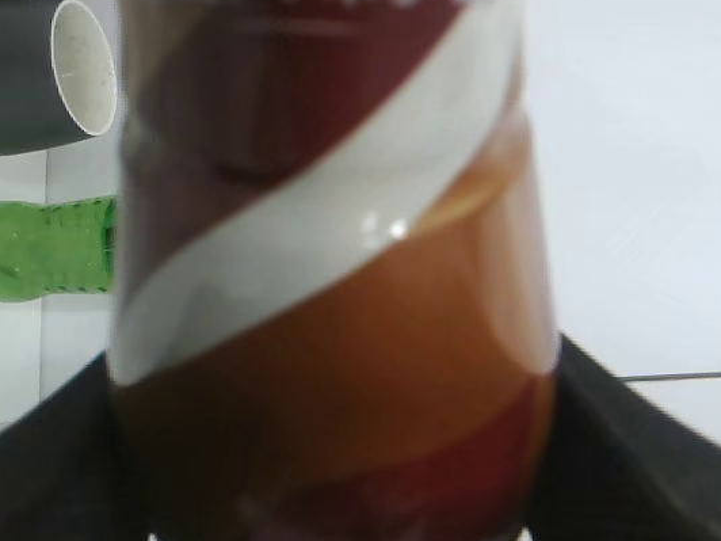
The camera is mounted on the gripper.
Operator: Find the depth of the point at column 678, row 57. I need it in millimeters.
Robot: around 486 mm
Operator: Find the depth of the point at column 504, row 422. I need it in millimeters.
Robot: around 79 mm
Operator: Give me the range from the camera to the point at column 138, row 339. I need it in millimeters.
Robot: around 76 mm
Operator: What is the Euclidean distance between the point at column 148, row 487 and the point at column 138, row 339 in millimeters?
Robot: around 19 mm
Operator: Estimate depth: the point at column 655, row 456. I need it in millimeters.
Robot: around 77 mm
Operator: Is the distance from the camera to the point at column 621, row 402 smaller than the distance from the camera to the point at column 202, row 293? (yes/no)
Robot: no
